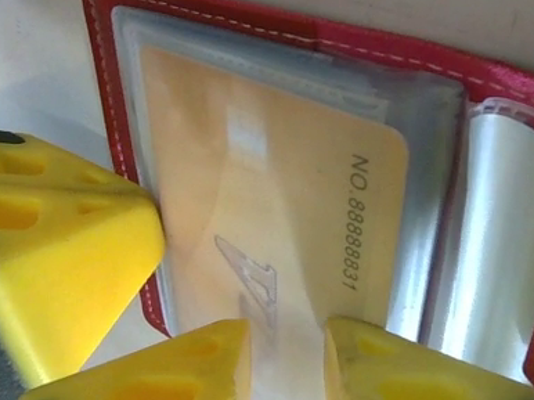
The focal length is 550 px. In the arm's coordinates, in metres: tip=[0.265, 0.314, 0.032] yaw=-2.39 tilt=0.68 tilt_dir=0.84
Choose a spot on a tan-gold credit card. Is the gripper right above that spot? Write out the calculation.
Tan-gold credit card: pixel (256, 182)
Going straight down, the gripper lands at: (308, 326)
Gap right in the picture ≈ -0.011 m
Gap up in the picture ≈ 0.026 m
Picture right, in the arm's axes = (cos(yaw), sin(yaw)) = (cos(-2.39), sin(-2.39)) = (-0.731, -0.683)
Picture up, in the arm's axes = (-sin(yaw), cos(yaw)) = (0.683, -0.731)
Move = gap right * picture right + gap up * picture up = -0.011 * (-0.731, -0.683) + 0.026 * (0.683, -0.731) = (0.026, -0.011) m
Target = tip + move = (0.265, 0.314) + (0.026, -0.011) = (0.291, 0.303) m
Distance to move = sqrt(0.026^2 + (-0.011)^2) = 0.028 m
Lined up (within 0.02 m)? 0.028 >= 0.02, so no
